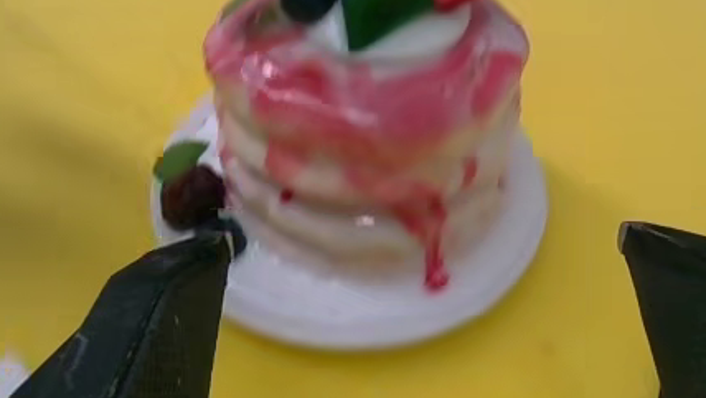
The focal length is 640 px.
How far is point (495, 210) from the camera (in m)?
0.182
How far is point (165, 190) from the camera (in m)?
0.185
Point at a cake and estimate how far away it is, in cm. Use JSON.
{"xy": [365, 66], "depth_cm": 14.6}
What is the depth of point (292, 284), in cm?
17.5
